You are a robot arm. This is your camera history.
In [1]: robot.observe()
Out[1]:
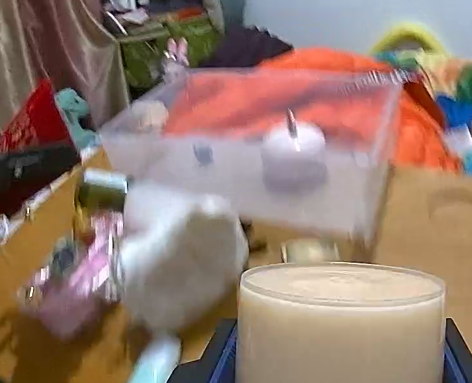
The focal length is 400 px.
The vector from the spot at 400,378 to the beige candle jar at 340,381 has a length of 0.014 meters.
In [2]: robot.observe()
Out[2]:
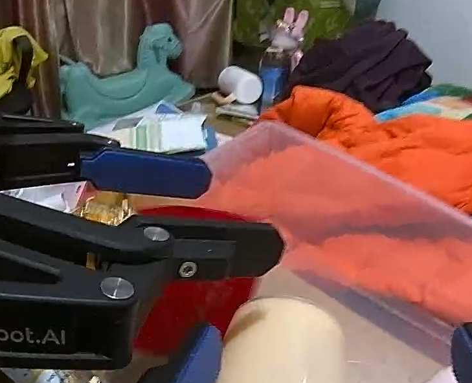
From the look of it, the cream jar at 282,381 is 0.121 meters from the camera.
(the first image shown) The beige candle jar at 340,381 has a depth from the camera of 0.072 meters.
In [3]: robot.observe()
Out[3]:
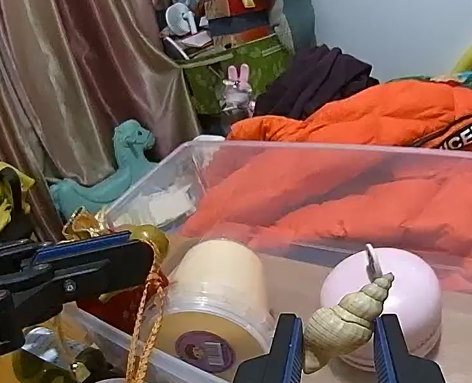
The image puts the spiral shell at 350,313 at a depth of 0.114 meters.
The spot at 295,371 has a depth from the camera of 0.092 meters.
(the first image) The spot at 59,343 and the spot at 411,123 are 0.491 meters apart.
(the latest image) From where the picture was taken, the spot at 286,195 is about 0.278 meters away.
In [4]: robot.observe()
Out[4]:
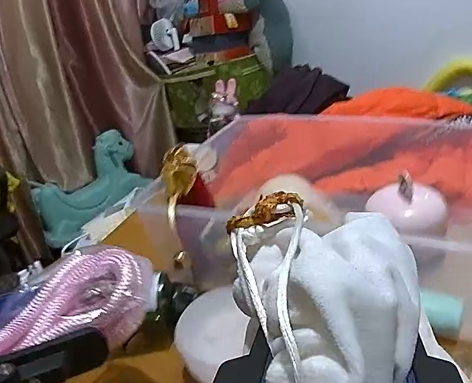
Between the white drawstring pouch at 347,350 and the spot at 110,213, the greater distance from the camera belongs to the spot at 110,213.
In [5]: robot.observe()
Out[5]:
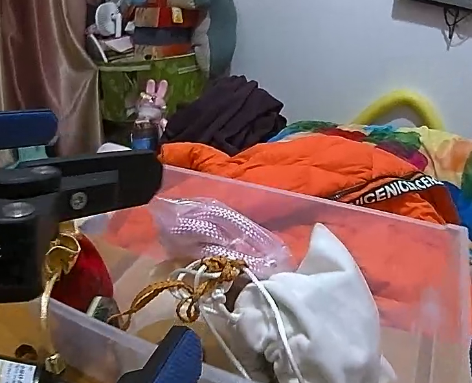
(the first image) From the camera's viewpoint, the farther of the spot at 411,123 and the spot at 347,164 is the spot at 411,123.
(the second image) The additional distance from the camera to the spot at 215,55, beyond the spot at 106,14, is 0.261 meters.
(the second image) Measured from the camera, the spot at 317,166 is 0.216 meters away.
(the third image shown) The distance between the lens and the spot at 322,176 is 0.249 meters.
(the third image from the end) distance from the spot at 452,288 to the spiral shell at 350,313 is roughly 0.131 meters
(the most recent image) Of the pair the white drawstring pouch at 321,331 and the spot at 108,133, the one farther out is the spot at 108,133.
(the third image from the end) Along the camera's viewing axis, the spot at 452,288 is 0.206 meters out.
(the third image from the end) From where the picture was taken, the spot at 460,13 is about 1.352 meters away.
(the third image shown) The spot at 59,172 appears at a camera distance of 1.793 meters.
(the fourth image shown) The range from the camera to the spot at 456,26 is 1.454 meters.
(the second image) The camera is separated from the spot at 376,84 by 0.865 meters.
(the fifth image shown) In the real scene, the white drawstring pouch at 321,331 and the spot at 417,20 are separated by 1.681 meters, point to point.
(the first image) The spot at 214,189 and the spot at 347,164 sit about 0.123 meters from each other.
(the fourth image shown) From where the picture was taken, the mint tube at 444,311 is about 0.190 meters away.
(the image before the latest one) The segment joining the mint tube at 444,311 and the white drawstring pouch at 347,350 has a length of 0.150 meters.
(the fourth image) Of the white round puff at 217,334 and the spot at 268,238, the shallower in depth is the spot at 268,238.
